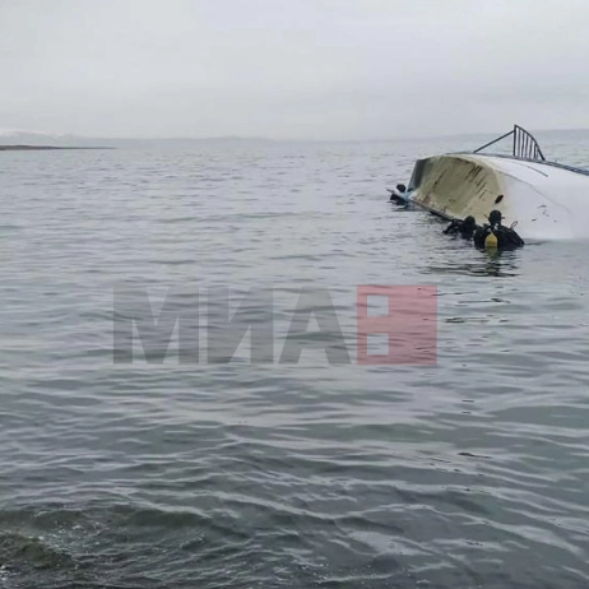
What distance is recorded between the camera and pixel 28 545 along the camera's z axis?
5813 millimetres

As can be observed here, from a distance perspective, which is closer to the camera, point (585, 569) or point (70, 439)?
point (585, 569)

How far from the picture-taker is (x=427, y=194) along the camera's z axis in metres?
30.7

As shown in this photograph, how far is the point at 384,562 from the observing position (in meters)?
5.65

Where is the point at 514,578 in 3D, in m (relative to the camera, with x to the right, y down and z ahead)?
(1.24, 1.59, 5.44)

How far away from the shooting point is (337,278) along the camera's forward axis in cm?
1685

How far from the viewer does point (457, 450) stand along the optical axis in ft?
24.9

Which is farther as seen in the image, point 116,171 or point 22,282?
point 116,171

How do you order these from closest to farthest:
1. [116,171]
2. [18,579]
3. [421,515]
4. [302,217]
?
[18,579]
[421,515]
[302,217]
[116,171]

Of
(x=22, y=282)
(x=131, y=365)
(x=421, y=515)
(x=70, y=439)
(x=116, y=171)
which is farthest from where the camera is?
(x=116, y=171)

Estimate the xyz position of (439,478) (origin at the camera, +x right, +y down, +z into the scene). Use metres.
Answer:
(1.04, 1.33, 6.99)

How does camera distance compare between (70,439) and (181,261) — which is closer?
(70,439)

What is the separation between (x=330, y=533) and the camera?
607 centimetres

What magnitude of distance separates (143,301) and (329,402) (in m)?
6.40

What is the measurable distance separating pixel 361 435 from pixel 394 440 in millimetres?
304

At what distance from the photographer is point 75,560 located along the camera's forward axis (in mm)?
5608

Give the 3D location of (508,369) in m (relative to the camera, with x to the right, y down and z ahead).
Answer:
(2.21, 0.77, 10.10)

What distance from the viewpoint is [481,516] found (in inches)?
247

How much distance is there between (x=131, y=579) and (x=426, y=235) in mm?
18999

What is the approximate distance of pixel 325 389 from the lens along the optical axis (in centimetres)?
955

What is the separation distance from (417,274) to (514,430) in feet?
30.3

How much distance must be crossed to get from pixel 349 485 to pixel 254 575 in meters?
1.60

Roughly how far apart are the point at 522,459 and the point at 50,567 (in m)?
3.64
